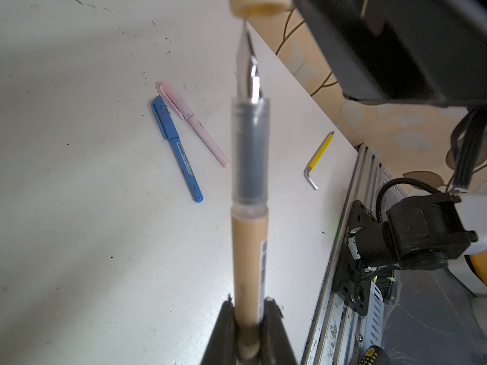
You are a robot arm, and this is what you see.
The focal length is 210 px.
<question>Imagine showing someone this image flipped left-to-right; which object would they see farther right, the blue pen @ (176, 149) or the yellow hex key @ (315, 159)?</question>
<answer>The blue pen.</answer>
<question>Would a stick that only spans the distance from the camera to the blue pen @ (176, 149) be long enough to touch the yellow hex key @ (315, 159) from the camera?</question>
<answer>No.</answer>
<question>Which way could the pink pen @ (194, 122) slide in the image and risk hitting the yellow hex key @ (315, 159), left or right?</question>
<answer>Right.</answer>
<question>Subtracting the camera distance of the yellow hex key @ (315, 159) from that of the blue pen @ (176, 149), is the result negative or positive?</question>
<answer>Negative.</answer>
